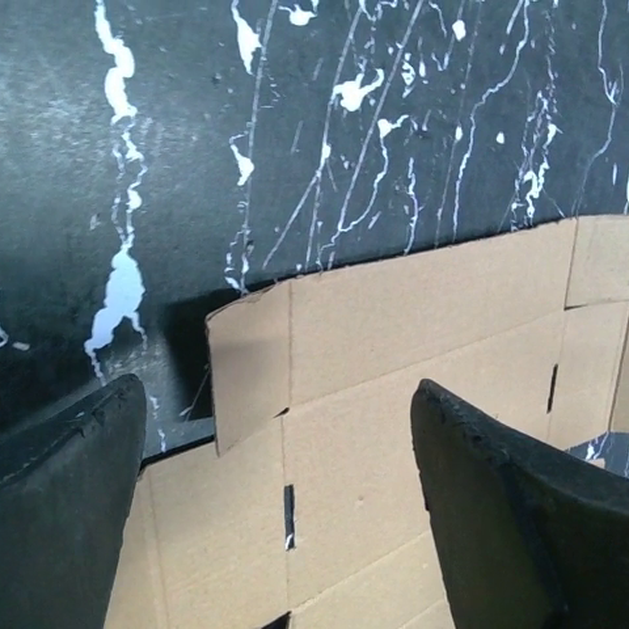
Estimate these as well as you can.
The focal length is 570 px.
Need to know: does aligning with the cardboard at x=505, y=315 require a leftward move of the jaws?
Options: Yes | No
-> No
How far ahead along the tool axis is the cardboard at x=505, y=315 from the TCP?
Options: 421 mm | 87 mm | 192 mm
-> 87 mm
